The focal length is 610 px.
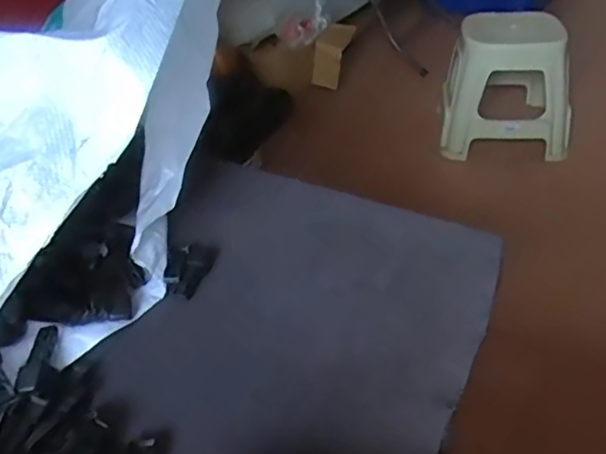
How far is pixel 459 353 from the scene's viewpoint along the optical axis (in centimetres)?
40.7

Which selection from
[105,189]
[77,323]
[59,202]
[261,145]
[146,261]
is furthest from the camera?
[261,145]

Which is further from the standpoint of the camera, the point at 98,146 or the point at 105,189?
the point at 105,189

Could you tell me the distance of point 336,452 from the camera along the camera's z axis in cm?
36.4

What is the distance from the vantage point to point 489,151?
1558mm

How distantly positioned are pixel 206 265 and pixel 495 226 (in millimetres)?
1343

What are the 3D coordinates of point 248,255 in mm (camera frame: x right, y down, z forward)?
(-45, 24, 508)

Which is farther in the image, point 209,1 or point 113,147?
point 209,1

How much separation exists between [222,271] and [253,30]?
1.578 meters

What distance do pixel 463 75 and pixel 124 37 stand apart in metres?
1.267

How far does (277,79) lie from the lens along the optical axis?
71.56 inches

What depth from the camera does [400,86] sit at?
71.77 inches

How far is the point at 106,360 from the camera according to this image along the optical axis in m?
0.420

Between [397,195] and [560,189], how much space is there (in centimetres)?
41.9

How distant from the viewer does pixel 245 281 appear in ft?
1.588

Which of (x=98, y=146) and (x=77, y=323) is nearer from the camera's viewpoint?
(x=98, y=146)

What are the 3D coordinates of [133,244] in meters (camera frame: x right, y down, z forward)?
(-0.136, 0.014, 0.492)

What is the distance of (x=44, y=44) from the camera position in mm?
363

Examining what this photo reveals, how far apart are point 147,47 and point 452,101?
1285mm

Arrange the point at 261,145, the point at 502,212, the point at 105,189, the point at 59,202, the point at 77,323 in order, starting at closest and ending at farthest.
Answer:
the point at 59,202, the point at 77,323, the point at 105,189, the point at 261,145, the point at 502,212

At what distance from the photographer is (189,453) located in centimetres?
36.3

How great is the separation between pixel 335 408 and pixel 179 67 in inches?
12.43

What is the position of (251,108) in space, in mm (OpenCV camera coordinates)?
(-120, -275, 1421)
